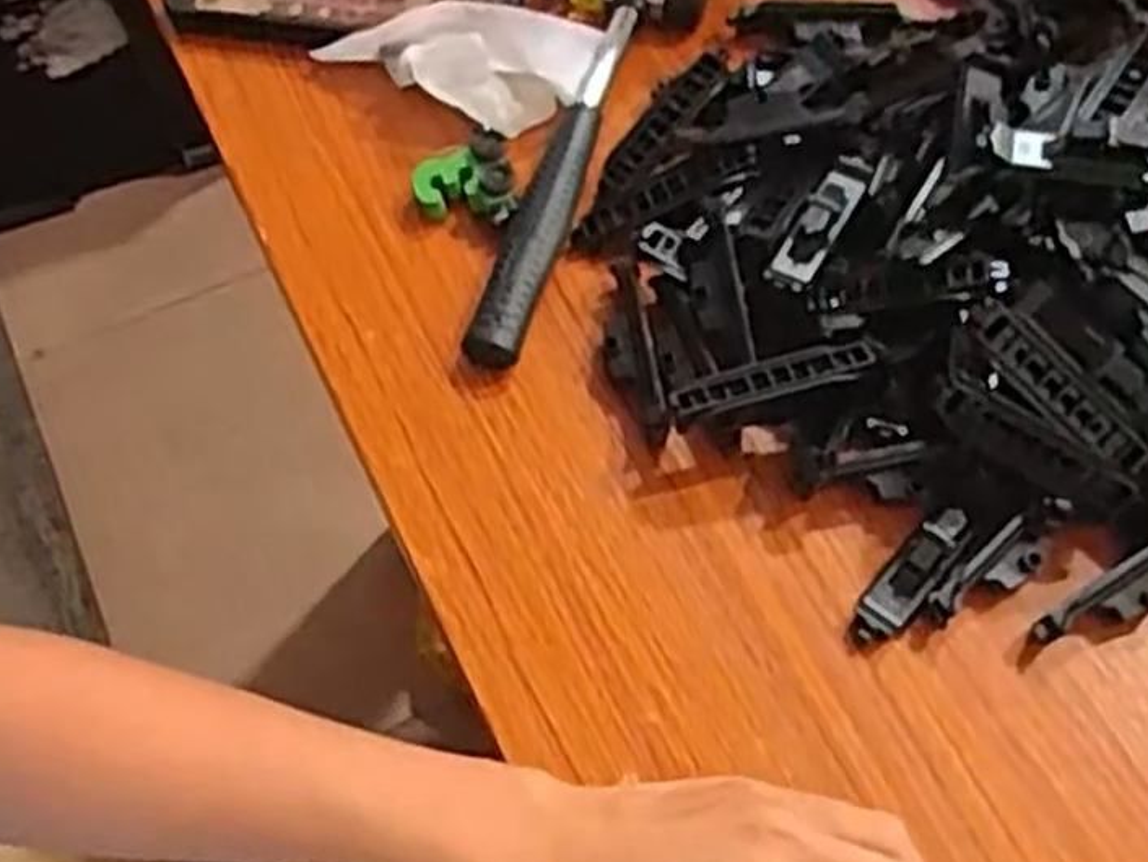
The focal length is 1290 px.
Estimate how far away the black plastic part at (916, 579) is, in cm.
45.0
